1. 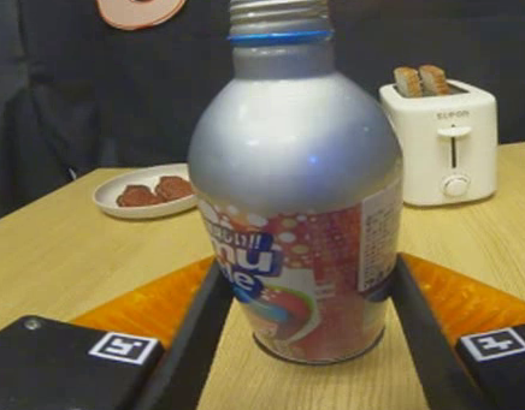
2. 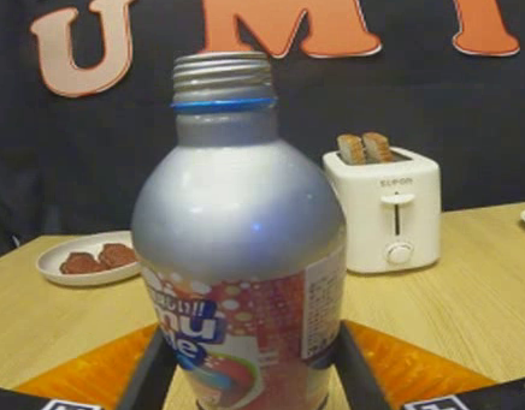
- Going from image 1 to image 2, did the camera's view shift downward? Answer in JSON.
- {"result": "no"}
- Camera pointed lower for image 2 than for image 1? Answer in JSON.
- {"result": "no"}
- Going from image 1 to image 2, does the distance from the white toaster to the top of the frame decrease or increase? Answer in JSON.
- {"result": "increase"}
